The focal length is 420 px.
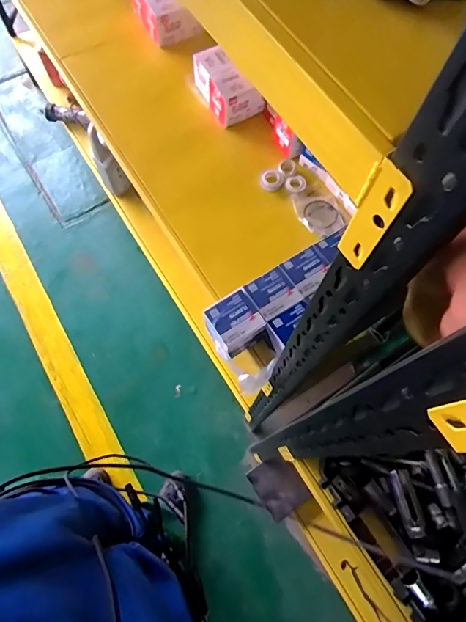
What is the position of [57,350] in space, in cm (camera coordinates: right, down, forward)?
(-65.0, 14.5, 154.8)

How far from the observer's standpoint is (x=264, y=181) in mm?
915

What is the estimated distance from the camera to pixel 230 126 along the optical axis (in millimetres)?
976

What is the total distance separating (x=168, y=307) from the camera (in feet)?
5.211

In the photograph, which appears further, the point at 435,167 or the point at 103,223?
the point at 103,223

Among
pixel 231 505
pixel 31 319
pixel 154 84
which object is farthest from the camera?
pixel 31 319

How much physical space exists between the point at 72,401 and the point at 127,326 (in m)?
0.327

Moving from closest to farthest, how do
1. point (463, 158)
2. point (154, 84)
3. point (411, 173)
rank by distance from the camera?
point (463, 158) → point (411, 173) → point (154, 84)

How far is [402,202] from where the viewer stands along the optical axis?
9.29 inches

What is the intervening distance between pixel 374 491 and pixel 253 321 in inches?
12.59

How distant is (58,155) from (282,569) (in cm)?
179.3

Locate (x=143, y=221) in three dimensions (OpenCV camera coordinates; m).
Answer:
(-0.313, -0.313, 1.470)

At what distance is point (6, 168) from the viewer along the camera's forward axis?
1779 millimetres

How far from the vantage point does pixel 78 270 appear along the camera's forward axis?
64.25 inches

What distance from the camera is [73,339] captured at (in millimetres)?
1537

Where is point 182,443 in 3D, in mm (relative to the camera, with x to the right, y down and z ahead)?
(-170, 442, 1397)

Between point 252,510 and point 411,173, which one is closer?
point 411,173

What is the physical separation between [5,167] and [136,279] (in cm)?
78.5

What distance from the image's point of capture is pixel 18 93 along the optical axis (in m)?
1.900

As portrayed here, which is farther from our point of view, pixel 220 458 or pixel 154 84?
pixel 220 458

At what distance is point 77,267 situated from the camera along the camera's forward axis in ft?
5.371

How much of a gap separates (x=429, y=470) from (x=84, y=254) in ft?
4.682

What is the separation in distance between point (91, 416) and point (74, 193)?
94.1 cm
